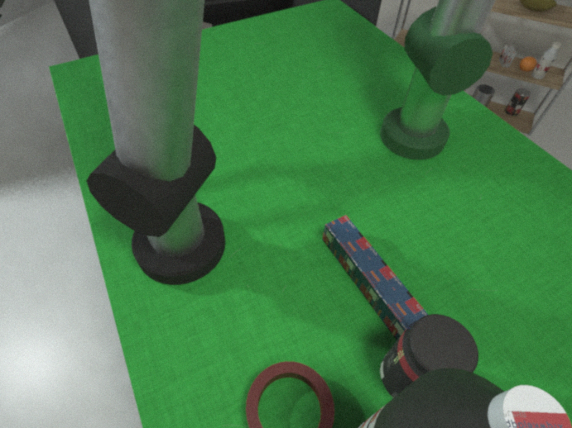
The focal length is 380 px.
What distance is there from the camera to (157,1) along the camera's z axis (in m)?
0.24

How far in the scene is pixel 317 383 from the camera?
1.495 ft

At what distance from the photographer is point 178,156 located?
15.37 inches

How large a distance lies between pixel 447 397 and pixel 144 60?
0.30m

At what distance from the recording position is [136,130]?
1.113 feet

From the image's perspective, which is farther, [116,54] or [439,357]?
[439,357]

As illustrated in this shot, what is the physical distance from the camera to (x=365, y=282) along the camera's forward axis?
1.741 ft

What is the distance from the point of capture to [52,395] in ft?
3.59

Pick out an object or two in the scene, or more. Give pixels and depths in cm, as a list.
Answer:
- box (372, 276): 52.4 cm
- bottle (463, 423): 20.9 cm
- jar (428, 351): 38.1 cm

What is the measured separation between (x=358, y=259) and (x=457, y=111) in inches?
18.97

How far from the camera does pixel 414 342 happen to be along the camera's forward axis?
1.268 ft

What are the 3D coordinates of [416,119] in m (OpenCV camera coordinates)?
(0.234, -0.170, 0.685)

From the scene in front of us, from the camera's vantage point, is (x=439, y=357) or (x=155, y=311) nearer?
(x=439, y=357)

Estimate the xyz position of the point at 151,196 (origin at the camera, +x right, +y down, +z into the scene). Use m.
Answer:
(-0.144, -0.019, 0.397)

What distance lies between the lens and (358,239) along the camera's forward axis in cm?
56.1

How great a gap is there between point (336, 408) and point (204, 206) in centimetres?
34.4

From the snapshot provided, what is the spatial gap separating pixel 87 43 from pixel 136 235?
0.93m

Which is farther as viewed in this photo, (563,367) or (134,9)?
(563,367)
